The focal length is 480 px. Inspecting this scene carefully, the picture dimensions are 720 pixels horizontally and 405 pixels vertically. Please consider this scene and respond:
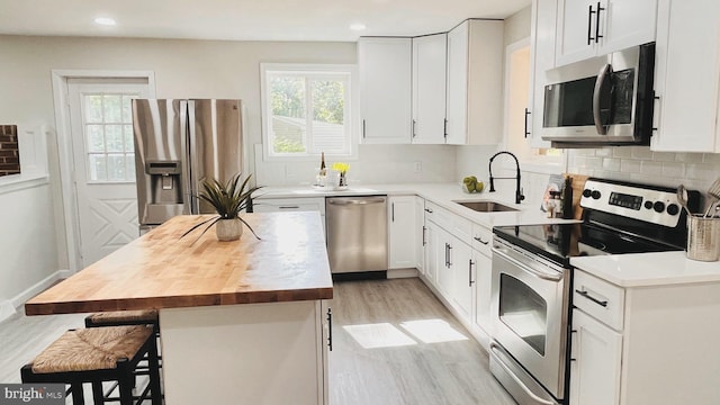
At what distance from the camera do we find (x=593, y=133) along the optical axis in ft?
7.79

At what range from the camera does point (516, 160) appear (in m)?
3.58

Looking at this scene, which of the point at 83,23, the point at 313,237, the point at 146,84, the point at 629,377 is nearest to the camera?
the point at 629,377

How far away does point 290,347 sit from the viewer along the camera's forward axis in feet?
5.73

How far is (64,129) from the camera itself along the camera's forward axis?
15.9ft

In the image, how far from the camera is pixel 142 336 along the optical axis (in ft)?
6.36

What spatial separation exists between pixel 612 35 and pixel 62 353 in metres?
2.72

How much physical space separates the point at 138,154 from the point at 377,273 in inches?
97.8

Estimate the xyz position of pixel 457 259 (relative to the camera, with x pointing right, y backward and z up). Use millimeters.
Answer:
(718, -3576, -419)

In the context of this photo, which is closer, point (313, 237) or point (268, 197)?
point (313, 237)

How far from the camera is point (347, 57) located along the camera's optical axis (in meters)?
5.12

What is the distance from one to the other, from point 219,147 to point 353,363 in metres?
2.32

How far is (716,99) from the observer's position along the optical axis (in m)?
1.80

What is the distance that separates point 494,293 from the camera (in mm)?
2801

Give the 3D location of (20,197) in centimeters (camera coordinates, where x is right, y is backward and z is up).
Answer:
(-305, -436, 5)

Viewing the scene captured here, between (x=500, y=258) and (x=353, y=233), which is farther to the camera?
(x=353, y=233)

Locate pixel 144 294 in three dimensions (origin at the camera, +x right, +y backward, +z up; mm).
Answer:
(-721, -1621, -307)

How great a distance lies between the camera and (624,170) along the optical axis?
8.73 feet

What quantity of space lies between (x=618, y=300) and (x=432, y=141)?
3156 mm

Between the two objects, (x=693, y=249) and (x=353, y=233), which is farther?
(x=353, y=233)

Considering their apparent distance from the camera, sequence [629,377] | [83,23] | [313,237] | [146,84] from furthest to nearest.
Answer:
[146,84] > [83,23] > [313,237] > [629,377]

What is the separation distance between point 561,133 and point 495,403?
4.92 ft

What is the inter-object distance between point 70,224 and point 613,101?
16.4ft
